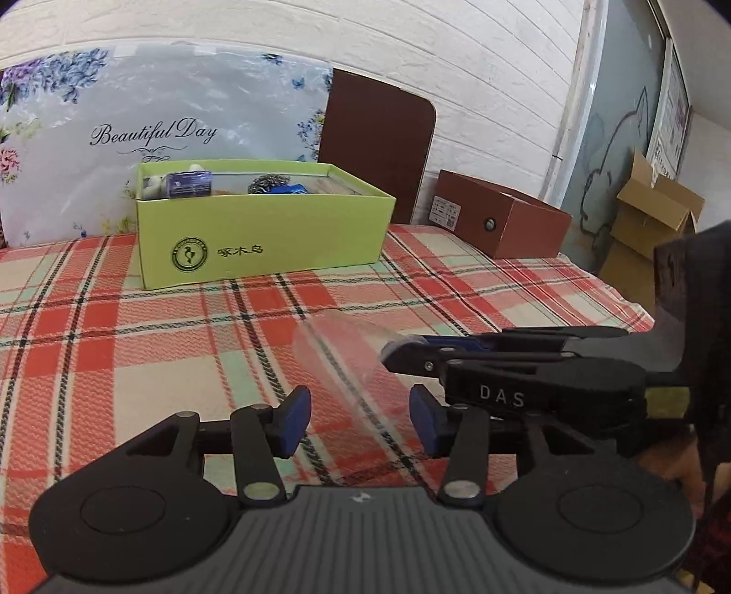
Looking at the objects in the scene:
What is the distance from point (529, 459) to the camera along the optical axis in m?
0.072

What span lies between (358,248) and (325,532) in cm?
35.8

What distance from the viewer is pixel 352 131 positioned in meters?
0.467

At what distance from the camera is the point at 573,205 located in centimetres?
93.9

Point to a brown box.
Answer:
(497, 214)

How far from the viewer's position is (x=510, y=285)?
1.548 feet

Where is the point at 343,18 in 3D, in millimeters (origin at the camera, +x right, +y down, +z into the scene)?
(-26, -435, 367)

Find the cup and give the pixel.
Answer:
(338, 347)

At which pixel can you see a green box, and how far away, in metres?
(260, 238), 0.311 metres

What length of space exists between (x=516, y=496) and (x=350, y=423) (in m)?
0.163

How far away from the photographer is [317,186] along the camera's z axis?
1.541ft

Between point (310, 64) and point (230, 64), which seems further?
point (310, 64)

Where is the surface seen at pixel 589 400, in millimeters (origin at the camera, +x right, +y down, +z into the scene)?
(78, 31, 93)

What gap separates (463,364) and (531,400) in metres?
0.037

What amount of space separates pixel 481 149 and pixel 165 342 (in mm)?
694

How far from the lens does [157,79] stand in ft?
0.941

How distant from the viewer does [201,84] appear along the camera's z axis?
12.65 inches

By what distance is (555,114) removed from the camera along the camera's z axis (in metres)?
0.694

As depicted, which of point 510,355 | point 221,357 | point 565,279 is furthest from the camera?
point 565,279

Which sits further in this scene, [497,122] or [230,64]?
[497,122]
